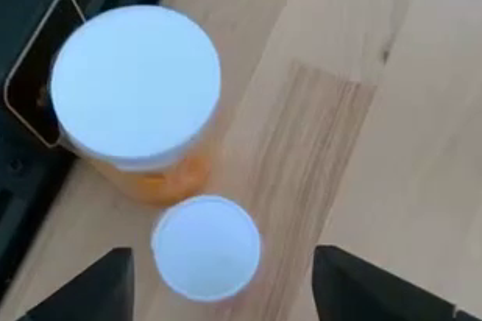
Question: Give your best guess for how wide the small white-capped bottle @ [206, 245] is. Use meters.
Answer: Maybe 0.027 meters.

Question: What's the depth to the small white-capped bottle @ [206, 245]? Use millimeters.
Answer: 125 millimeters, roughly.

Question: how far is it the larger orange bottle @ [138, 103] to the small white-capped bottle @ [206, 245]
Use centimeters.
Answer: Best guess: 4.1 centimeters.

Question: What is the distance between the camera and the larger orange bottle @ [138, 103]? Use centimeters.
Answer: Looks like 13.2 centimeters.

